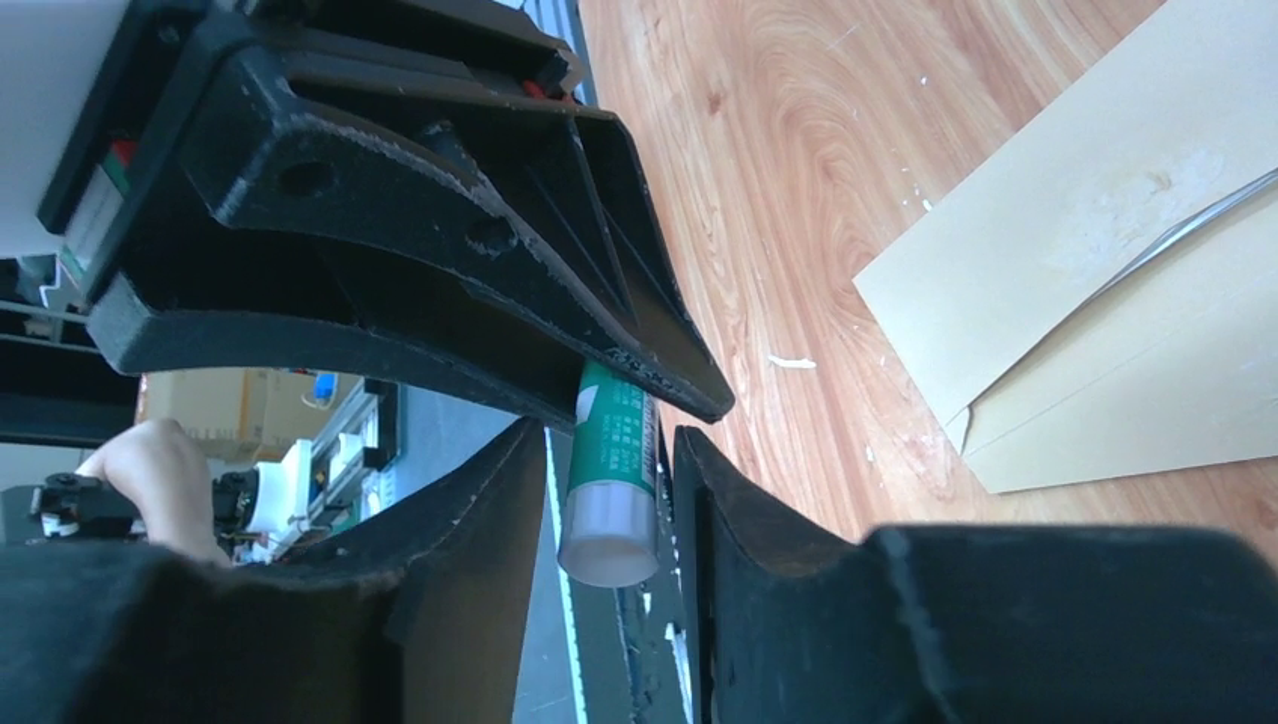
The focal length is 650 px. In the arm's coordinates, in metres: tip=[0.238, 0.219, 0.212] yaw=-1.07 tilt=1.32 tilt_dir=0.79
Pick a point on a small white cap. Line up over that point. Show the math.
Small white cap: at (609, 519)
Spot straight below the gripper: (971, 495)
Offset right in the picture ≈ 0.018 m, ignoring height (the point only appears left of the landing spot because of the viewpoint)
Offset up in the picture ≈ -0.020 m
Picture right, in the arm's axes = (cos(yaw), sin(yaw)) = (cos(-1.07), sin(-1.07)) = (0.480, -0.877)
Picture up, in the arm's axes = (-sin(yaw), cos(yaw)) = (0.877, 0.480)
Move = offset right * picture right + offset up * picture up = 0.018 * (0.480, -0.877) + (-0.020) * (0.877, 0.480) = (-0.009, -0.025) m
New position = tip + move = (0.238, 0.219) + (-0.009, -0.025) = (0.229, 0.194) m
Length of the move = sqrt((-0.009)^2 + (-0.025)^2) = 0.027 m
Lined up already (within 0.02 m)? 0.027 >= 0.02, so no
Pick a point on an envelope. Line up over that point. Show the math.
Envelope: at (1115, 385)
Spot straight below the gripper: (971, 495)
Offset right in the picture ≈ 0.061 m
Offset up in the picture ≈ 0.035 m
Picture right, in the arm's axes = (cos(yaw), sin(yaw)) = (cos(-1.07), sin(-1.07)) = (0.480, -0.877)
Picture up, in the arm's axes = (-sin(yaw), cos(yaw)) = (0.877, 0.480)
Move = offset right * picture right + offset up * picture up = 0.061 * (0.480, -0.877) + 0.035 * (0.877, 0.480) = (0.060, -0.037) m
New position = tip + move = (0.238, 0.219) + (0.060, -0.037) = (0.298, 0.182) m
Length of the move = sqrt(0.060^2 + (-0.037)^2) = 0.070 m
Lined up already (within 0.02 m)? 0.070 >= 0.02, so no
